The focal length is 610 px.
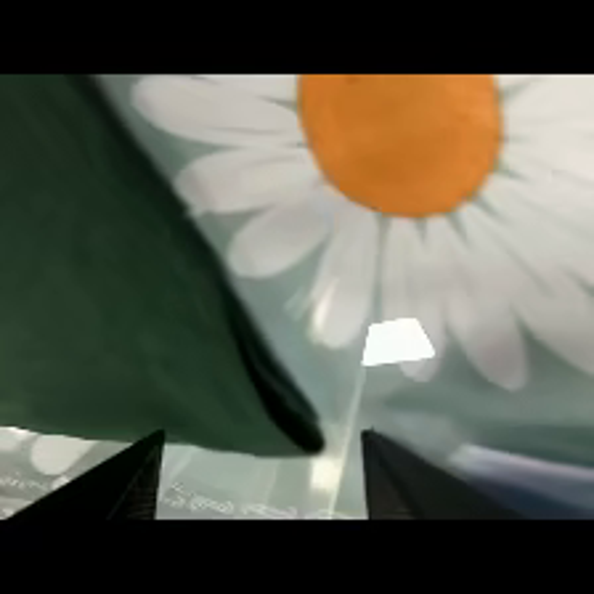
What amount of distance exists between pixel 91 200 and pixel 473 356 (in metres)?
0.10

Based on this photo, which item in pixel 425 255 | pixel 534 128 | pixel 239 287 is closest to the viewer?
pixel 534 128

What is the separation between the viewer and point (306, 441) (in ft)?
0.61

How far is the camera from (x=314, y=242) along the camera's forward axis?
0.443 ft

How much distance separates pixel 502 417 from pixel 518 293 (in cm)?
3.6

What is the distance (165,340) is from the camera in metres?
0.18

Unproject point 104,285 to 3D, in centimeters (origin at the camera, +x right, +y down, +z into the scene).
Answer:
(-4.4, -1.3, 17.7)

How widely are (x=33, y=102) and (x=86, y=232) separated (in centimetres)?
3.5

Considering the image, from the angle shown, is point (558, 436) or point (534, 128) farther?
point (558, 436)

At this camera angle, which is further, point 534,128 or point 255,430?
point 255,430

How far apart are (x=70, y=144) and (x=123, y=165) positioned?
0.59 inches

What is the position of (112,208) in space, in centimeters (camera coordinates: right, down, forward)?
(-3.7, -3.2, 15.7)

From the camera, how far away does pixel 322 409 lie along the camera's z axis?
0.570 feet

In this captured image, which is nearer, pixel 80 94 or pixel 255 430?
pixel 80 94

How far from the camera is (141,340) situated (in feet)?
0.61

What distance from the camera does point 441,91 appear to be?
10.0 cm

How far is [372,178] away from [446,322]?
0.04 meters

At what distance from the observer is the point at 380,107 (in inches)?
4.22

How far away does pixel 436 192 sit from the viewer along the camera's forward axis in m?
0.11

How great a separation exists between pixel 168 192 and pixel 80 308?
2.33 inches

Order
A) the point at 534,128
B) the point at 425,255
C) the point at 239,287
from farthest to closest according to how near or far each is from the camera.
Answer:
the point at 239,287 → the point at 425,255 → the point at 534,128

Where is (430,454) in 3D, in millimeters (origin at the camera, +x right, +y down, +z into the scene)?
(46, 33, 161)

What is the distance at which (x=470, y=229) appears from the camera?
0.371 ft
